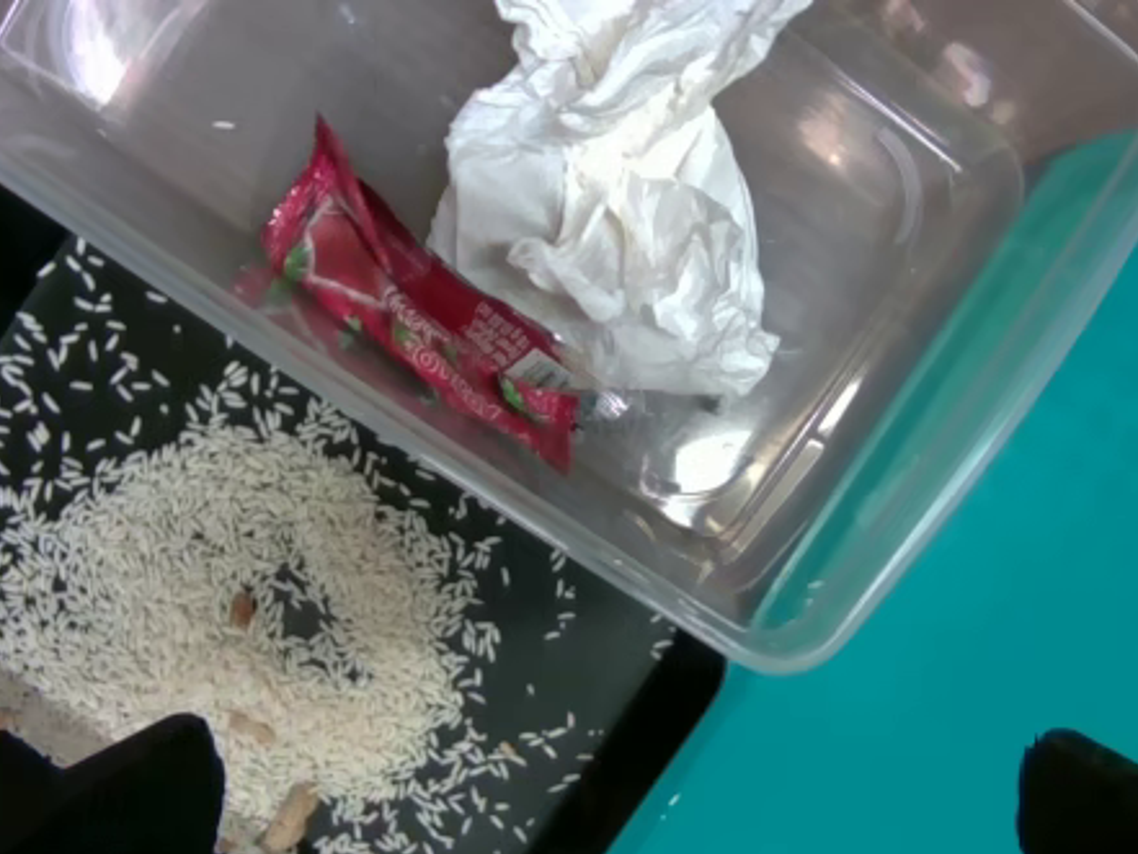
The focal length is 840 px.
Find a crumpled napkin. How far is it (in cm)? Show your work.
Location: (610, 192)
Endpoints: (451, 171), (749, 198)
Apparent size = sqrt((749 - 451)**2 + (198 - 171)**2) = 299 px
Actual size ~ 9.2 cm
Distance from the camera = focal length * actual size / apparent size = 840 * 9.2 / 299 = 25.8 cm
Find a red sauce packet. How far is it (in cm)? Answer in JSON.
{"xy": [416, 295], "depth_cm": 23.6}
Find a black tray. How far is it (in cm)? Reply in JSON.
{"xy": [648, 749], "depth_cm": 29.7}
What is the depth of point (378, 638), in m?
0.293
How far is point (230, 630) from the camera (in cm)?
29.0
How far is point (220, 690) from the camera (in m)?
0.291
